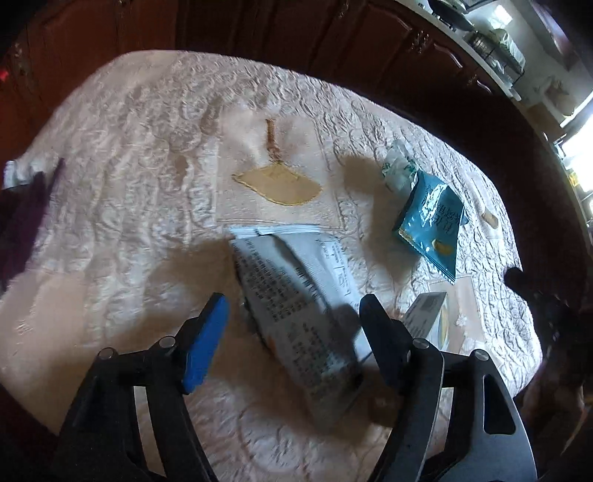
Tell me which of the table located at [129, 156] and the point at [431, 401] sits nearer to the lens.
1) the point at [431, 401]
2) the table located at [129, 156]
1
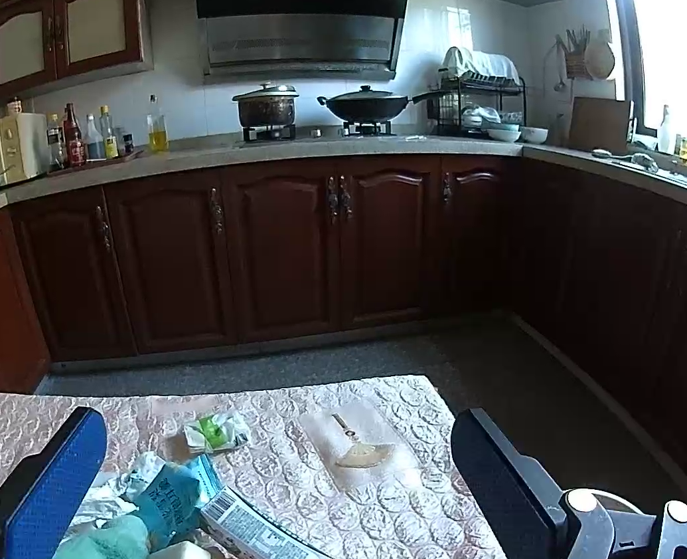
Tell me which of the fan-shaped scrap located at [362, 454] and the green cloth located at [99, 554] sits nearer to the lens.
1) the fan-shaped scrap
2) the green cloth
2
